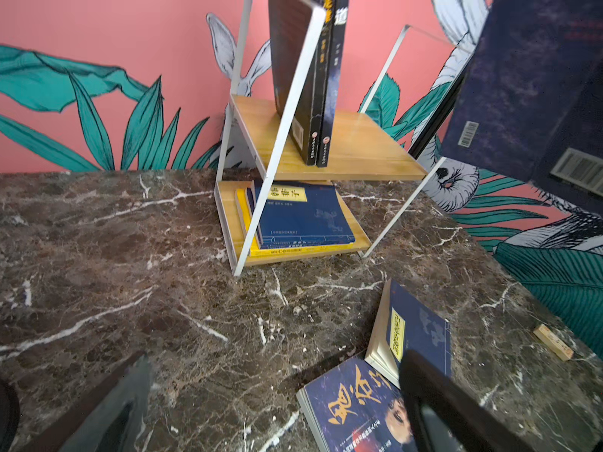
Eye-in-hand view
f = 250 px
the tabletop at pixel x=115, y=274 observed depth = 35.8 cm
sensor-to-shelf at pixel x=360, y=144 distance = 43.5 cm
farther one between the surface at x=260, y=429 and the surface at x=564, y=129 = the surface at x=260, y=429
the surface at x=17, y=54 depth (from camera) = 31.9 cm
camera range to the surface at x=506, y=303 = 63.9 cm
